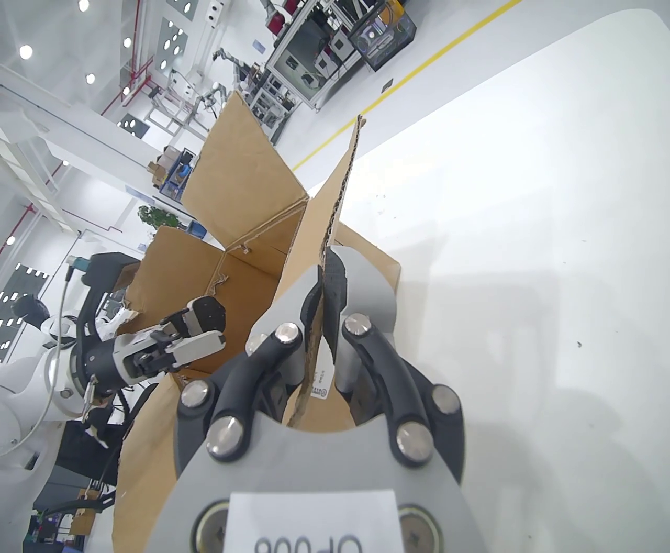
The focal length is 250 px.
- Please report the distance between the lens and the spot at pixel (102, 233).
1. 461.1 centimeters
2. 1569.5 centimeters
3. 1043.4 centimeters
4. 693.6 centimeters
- 4
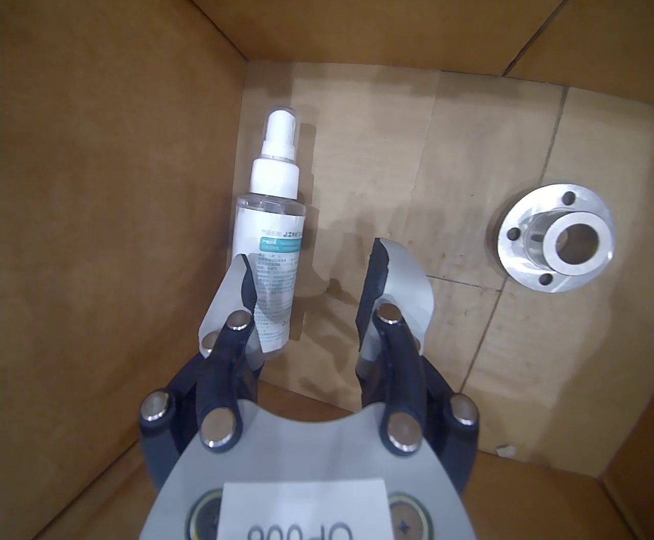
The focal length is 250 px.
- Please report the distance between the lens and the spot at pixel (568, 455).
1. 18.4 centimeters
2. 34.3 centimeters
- 1
